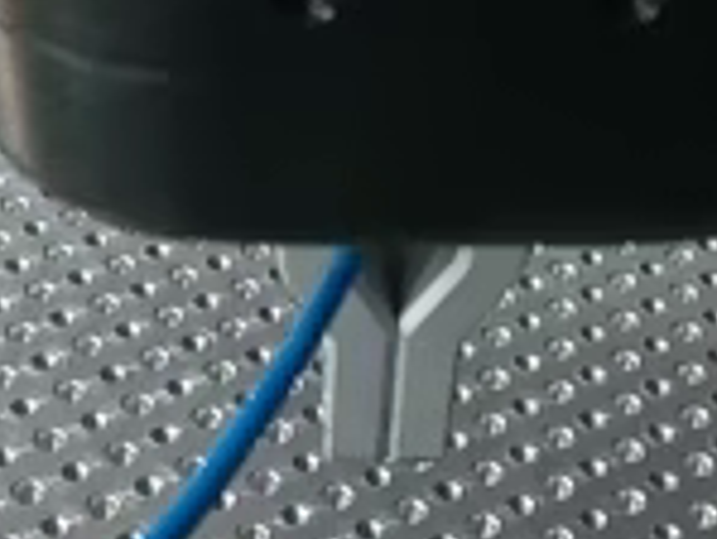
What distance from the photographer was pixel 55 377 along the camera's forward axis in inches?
16.18

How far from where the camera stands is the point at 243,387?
0.420 metres

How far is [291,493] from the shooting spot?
38.9 centimetres

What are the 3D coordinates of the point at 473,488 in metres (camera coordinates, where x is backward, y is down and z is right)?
(-0.401, 0.060, 0.032)

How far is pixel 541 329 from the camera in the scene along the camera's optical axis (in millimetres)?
461

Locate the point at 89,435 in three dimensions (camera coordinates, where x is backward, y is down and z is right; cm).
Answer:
(-39.5, 4.5, -7.4)

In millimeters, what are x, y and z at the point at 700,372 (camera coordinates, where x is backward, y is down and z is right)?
(-457, 32, 105)

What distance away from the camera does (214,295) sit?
450mm

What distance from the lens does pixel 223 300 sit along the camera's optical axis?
449mm

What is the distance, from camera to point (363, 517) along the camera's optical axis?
1.268ft

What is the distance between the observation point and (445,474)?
1.323 feet

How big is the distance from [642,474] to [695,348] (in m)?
0.063

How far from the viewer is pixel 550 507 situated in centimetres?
39.9
